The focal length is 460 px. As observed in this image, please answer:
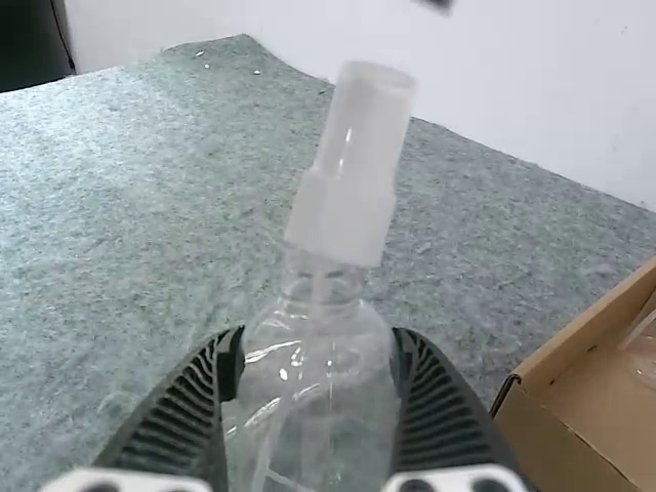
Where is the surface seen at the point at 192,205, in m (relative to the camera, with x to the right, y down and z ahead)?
(-0.118, -0.034, 0.380)

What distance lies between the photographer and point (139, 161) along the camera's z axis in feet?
1.403

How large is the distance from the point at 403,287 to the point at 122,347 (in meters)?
0.199

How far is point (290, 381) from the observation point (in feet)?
0.401

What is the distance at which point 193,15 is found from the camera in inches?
30.57

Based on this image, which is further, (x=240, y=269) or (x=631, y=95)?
(x=631, y=95)

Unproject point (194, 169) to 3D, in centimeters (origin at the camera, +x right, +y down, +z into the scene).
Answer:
(-13.0, -7.0, 42.3)

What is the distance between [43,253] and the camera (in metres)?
0.328

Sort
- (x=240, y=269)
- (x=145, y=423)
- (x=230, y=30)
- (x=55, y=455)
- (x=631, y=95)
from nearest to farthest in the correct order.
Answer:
(x=145, y=423) < (x=55, y=455) < (x=240, y=269) < (x=631, y=95) < (x=230, y=30)

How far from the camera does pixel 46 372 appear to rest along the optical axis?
260mm

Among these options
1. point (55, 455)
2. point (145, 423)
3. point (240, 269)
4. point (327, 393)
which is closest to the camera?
point (145, 423)

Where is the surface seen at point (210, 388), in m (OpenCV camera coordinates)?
(-0.027, 0.031, 0.100)

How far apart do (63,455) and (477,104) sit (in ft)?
1.776

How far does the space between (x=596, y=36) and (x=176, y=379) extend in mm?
527

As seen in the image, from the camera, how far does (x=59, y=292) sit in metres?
0.302

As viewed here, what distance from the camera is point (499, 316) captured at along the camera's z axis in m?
0.345

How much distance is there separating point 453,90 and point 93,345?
49.6 cm

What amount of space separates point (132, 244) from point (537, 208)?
370 millimetres

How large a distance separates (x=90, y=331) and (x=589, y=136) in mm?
517

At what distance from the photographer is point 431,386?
101mm

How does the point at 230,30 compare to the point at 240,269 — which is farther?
the point at 230,30

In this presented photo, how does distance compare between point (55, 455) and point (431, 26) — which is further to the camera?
point (431, 26)

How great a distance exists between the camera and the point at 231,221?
368mm
